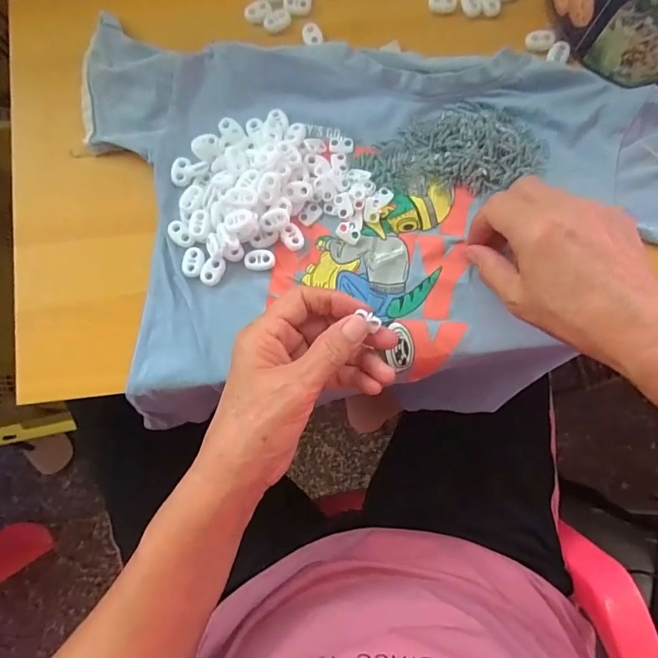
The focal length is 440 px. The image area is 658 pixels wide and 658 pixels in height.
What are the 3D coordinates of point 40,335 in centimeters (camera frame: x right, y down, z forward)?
(-21.8, 0.5, 33.1)

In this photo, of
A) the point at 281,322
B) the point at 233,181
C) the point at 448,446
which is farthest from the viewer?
the point at 448,446

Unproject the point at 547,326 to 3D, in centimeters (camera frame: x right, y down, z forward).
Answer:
(12.9, -0.2, 25.9)

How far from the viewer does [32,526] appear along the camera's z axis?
32.11 inches

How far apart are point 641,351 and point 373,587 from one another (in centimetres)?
23.7

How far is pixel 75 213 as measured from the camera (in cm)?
35.1

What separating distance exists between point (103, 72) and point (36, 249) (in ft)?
0.475

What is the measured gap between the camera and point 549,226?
247mm

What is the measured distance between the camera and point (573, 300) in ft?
0.792

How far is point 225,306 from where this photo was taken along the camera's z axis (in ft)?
1.071

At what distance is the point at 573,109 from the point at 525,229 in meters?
0.155

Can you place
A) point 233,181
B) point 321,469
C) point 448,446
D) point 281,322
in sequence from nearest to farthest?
point 281,322 → point 233,181 → point 448,446 → point 321,469

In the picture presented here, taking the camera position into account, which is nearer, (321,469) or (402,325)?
(402,325)

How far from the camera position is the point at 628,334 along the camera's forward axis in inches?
8.86

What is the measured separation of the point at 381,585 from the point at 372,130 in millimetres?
341

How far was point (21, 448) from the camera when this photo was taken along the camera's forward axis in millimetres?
818

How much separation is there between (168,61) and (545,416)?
0.450m

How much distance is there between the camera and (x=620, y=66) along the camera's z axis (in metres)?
0.330

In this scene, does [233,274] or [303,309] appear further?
[233,274]

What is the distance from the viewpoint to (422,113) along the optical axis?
1.118 ft

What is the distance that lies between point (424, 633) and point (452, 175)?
307 millimetres

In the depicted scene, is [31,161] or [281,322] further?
[31,161]

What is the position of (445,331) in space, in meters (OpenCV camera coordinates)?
(0.085, 0.002, 0.319)
